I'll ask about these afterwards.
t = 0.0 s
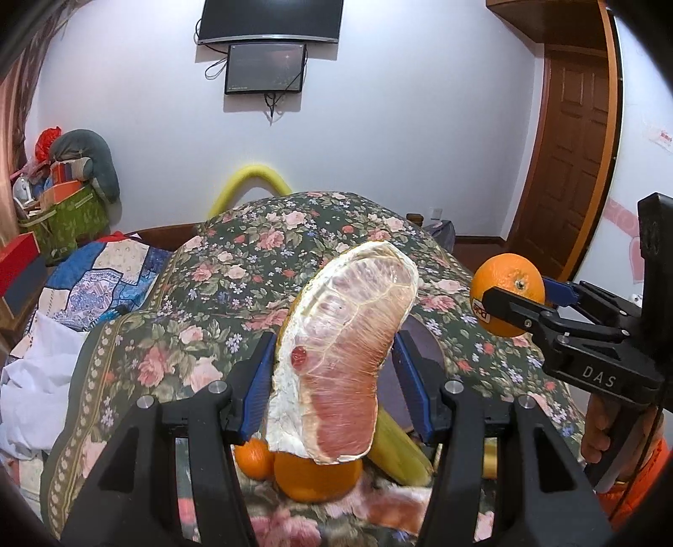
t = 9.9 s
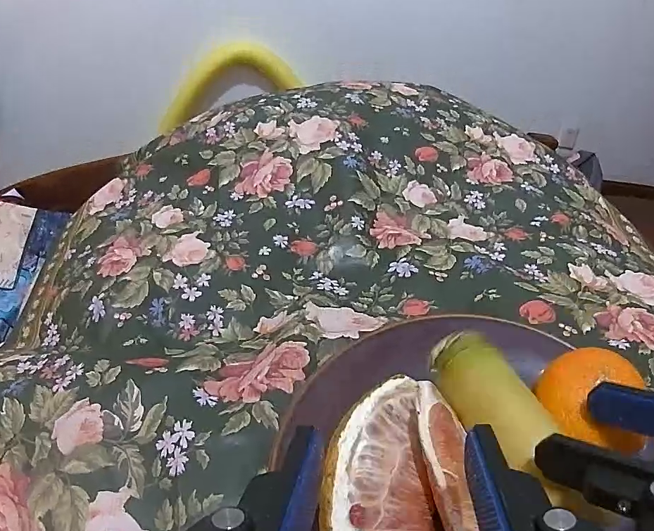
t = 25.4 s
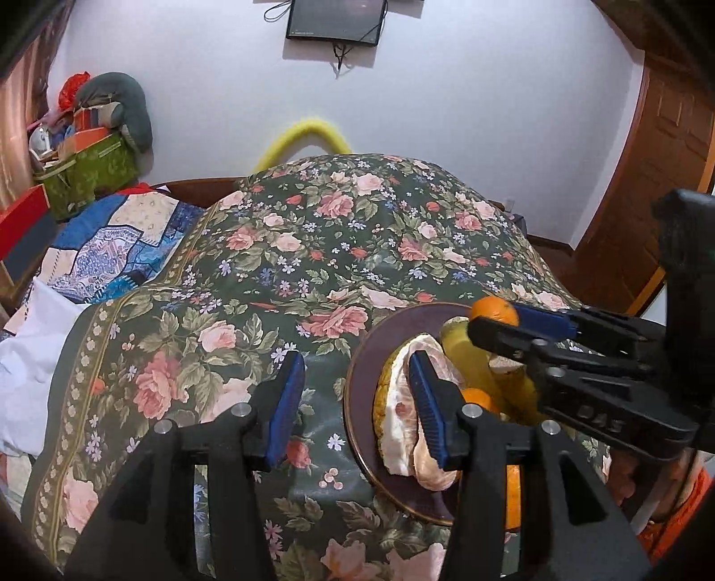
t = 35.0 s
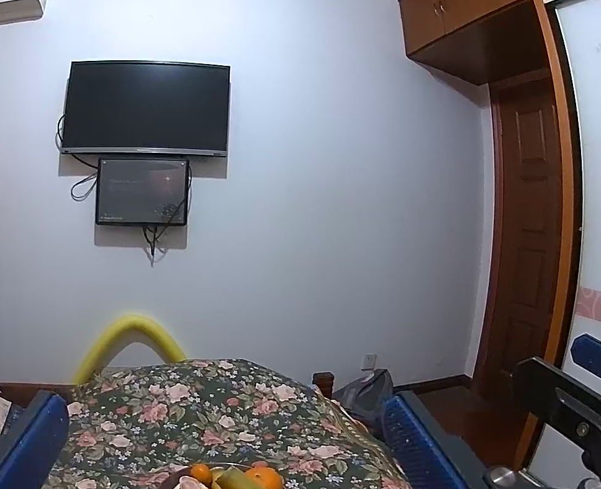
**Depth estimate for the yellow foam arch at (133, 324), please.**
About 1.541m.

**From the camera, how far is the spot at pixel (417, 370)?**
About 2.248m.

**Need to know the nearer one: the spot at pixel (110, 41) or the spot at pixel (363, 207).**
The spot at pixel (110, 41).

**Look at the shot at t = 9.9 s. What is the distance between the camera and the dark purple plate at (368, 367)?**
About 0.206m.

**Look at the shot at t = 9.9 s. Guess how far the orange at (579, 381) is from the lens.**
About 0.161m.

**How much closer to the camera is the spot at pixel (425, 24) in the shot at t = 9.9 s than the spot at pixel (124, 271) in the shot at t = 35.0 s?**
0.348m.

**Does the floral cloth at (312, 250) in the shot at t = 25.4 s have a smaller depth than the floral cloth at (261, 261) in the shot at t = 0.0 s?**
Yes.

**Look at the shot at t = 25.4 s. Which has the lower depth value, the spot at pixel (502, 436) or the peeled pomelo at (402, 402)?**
The spot at pixel (502, 436).

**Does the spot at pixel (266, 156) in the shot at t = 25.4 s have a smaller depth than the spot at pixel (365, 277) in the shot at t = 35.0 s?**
Yes.

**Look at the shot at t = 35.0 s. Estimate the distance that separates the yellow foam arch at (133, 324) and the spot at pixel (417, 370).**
About 1.706m.

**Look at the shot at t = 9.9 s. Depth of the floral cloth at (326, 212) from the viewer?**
About 0.410m.

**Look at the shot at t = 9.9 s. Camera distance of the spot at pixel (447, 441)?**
About 0.155m.

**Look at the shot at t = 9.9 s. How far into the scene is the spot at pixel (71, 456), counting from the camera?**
About 0.171m.

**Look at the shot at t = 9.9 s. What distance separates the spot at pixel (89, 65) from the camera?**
About 1.094m.

